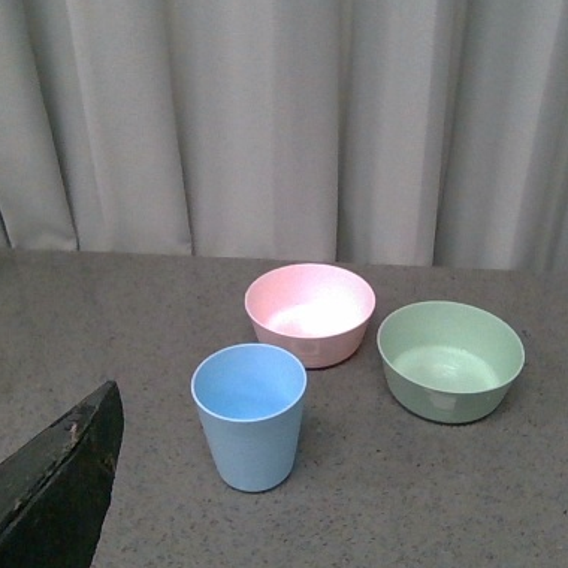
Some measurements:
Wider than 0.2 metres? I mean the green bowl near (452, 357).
nope
